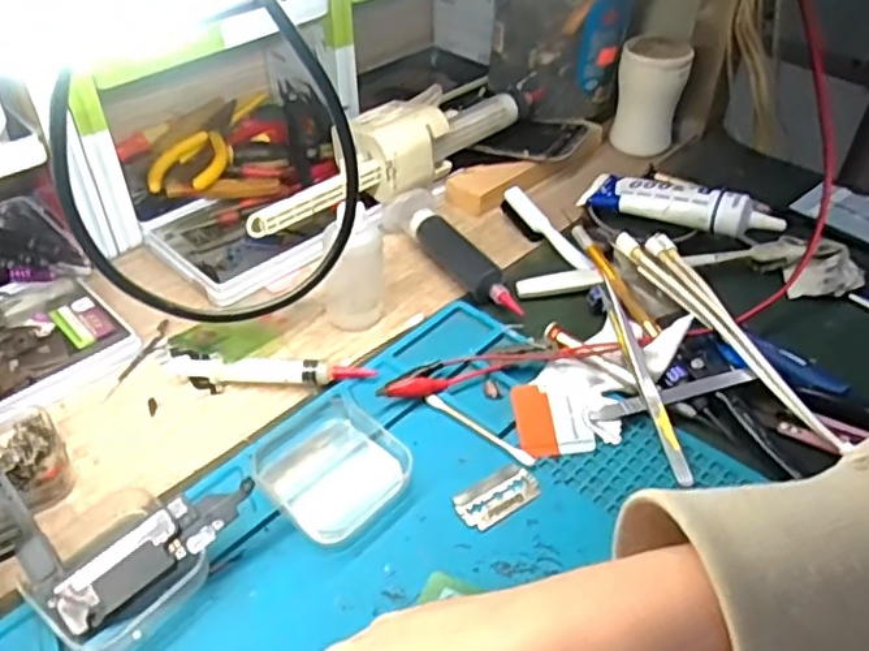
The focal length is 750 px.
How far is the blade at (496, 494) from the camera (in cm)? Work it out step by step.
Edge pixels: (460, 519), (534, 476)
Actual span ~ 4.1 cm
Span in pixels = sqrt((534 - 460)**2 + (519 - 476)**2) = 86 px
Depth = focal length * actual span / span in pixels = 750 * 4.1 / 86 = 35.8 cm
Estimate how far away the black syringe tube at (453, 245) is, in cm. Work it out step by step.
Edge pixels: (386, 204), (524, 313)
Actual span ~ 11.5 cm
Span in pixels = sqrt((524 - 386)**2 + (313 - 204)**2) = 176 px
Depth = focal length * actual span / span in pixels = 750 * 11.5 / 176 = 49.0 cm
